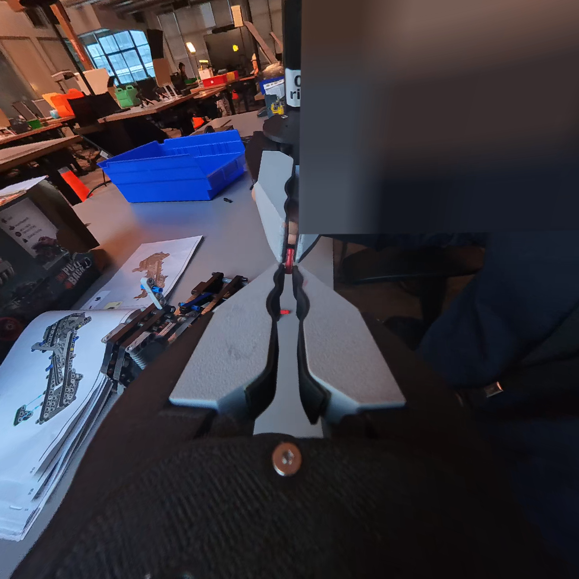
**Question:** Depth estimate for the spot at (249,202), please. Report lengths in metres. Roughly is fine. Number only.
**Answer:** 0.53

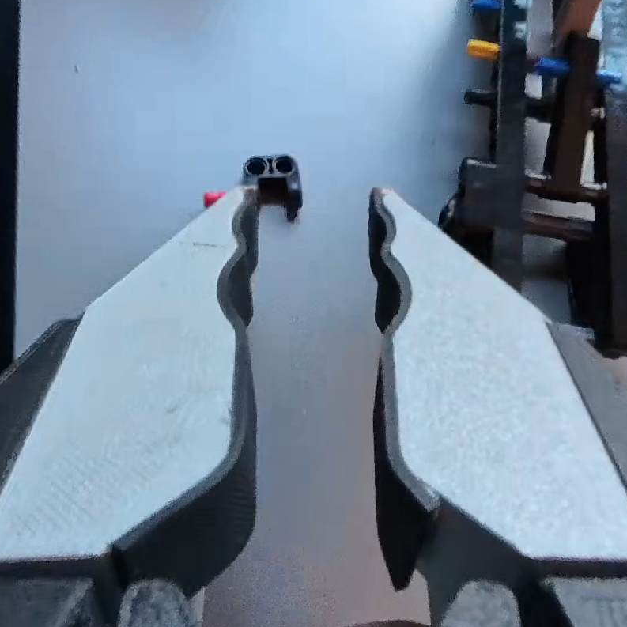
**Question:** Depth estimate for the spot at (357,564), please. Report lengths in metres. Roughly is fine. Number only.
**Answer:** 0.15

